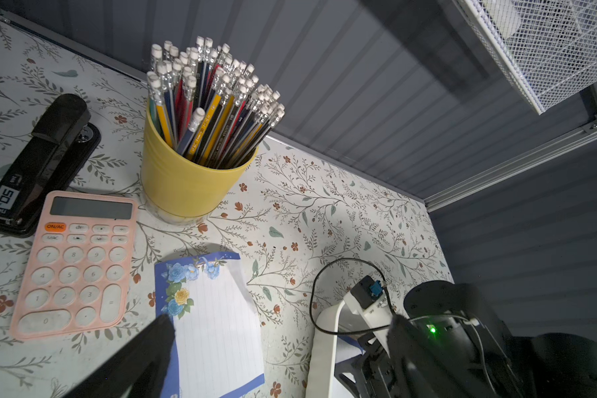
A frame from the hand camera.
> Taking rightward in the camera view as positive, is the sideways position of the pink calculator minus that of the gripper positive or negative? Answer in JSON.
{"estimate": "negative"}
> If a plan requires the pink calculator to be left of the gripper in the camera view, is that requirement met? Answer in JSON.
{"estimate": "yes"}
